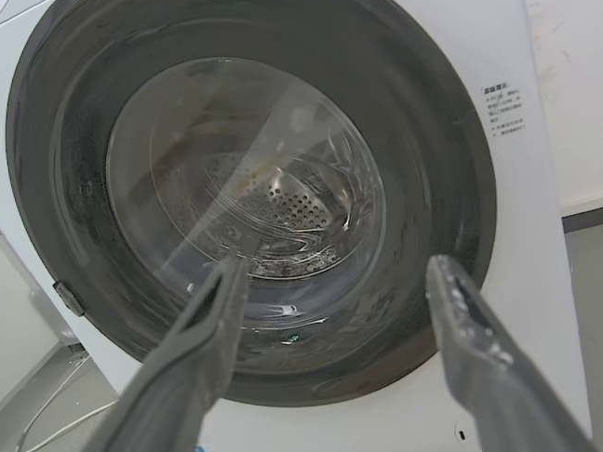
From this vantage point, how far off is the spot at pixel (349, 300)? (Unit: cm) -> 51.1 cm
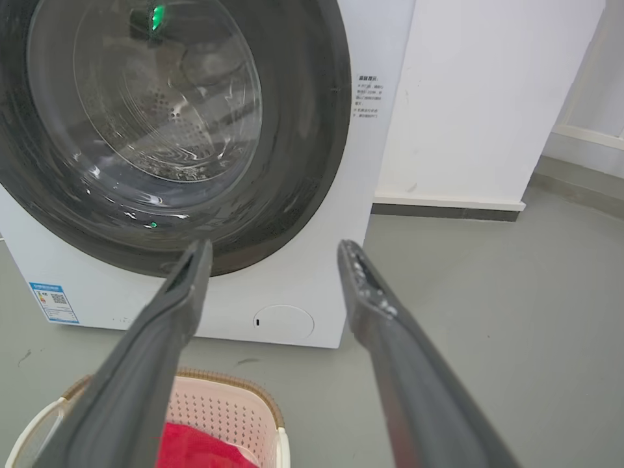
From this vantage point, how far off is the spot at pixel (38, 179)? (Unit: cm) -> 40.7 cm
